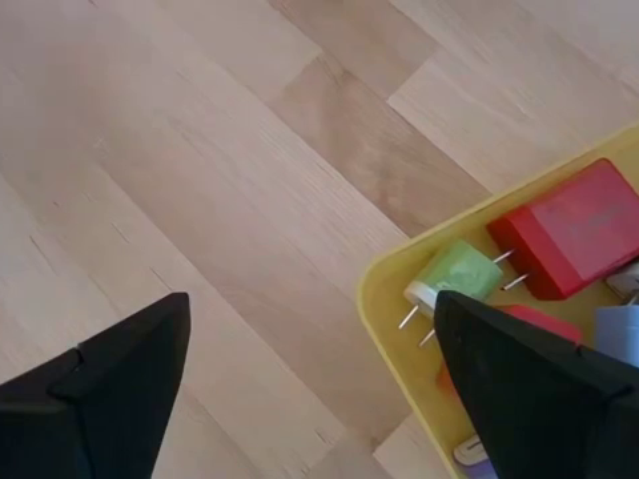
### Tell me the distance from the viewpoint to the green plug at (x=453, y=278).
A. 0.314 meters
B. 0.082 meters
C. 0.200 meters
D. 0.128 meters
C

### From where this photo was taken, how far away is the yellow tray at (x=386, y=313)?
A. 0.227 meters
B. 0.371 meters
A

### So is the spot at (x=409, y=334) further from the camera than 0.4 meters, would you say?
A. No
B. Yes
A

